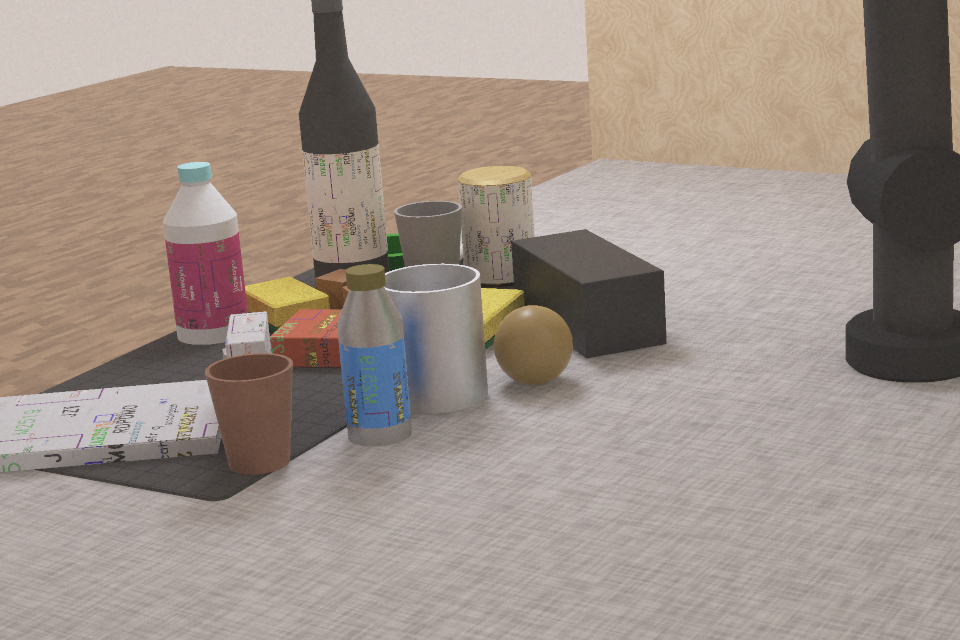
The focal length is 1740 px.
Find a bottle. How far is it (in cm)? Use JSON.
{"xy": [373, 361], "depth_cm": 133.3}
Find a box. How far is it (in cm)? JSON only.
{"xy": [593, 290], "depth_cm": 149.9}
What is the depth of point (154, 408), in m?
1.424
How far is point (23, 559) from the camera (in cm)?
119.4
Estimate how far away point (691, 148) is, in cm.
223.8
